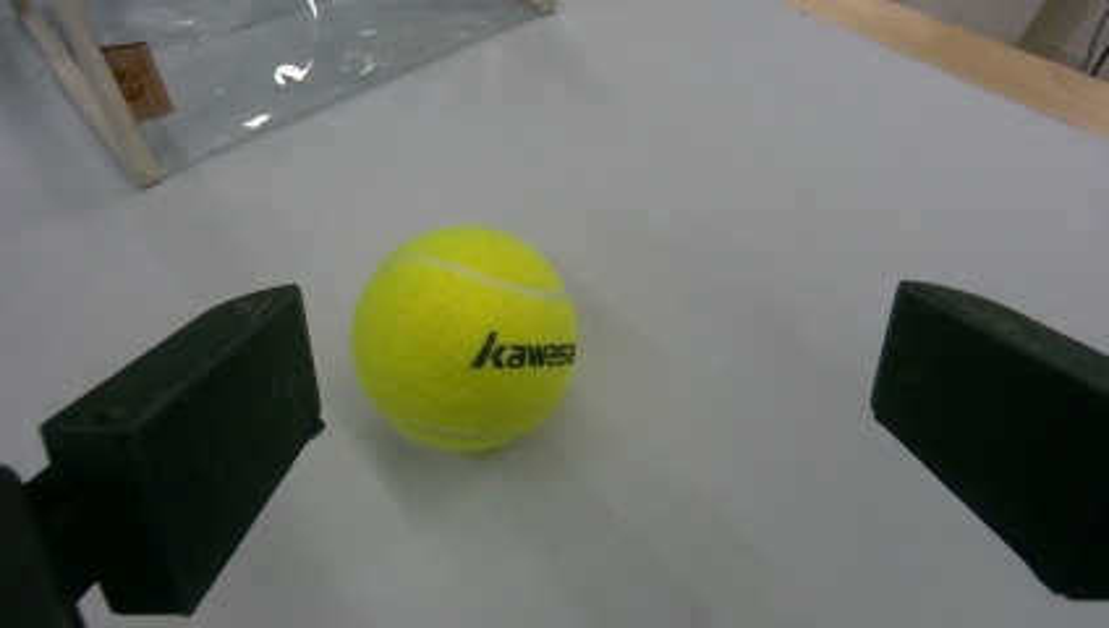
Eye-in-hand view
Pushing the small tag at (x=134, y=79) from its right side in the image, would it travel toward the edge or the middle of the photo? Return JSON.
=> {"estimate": "the edge"}
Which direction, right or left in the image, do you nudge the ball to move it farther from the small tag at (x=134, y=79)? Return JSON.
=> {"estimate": "right"}
